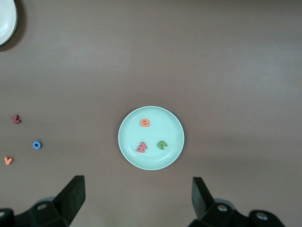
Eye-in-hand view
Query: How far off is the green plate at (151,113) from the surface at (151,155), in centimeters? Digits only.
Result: 13.5
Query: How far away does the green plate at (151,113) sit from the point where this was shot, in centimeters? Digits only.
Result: 55.4
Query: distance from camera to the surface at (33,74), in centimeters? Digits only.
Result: 55.2
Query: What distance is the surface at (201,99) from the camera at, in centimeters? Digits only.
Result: 54.9
